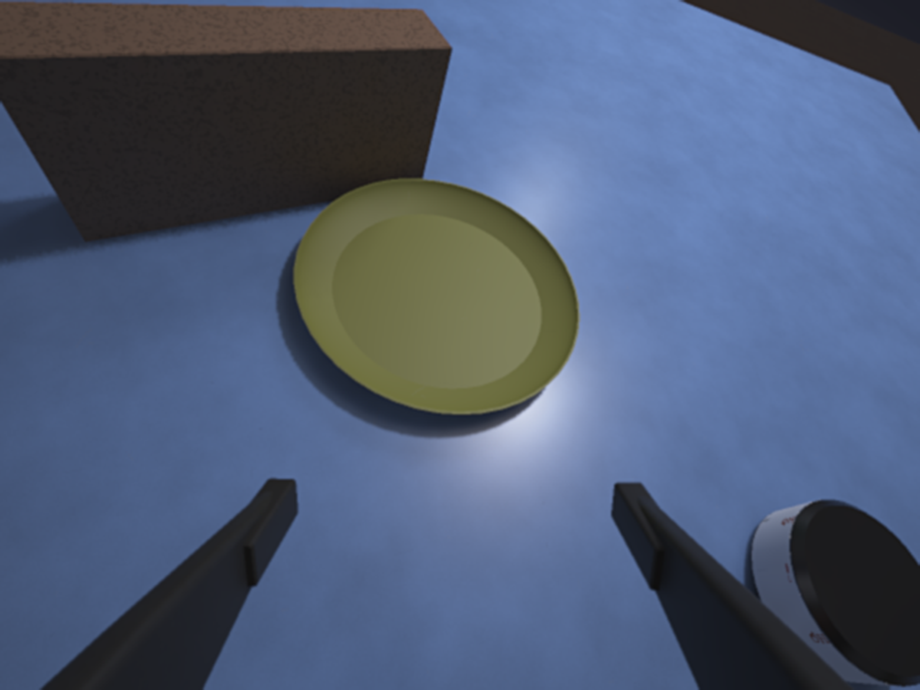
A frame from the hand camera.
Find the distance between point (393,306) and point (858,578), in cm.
28.5 centimetres
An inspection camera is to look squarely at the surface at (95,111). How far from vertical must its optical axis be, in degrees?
90°
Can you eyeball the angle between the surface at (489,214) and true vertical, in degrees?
58°
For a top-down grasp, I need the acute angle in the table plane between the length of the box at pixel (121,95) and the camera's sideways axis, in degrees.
29°
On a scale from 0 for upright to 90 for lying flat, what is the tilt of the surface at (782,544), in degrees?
0°
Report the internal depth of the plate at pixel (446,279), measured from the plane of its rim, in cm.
1.3 centimetres
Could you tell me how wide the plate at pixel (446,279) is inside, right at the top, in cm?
17.8 centimetres
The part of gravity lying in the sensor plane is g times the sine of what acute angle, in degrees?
34°
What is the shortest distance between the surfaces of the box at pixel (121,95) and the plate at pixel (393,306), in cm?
0.4 centimetres
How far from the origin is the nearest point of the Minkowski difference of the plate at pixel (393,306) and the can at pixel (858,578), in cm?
14.3 centimetres
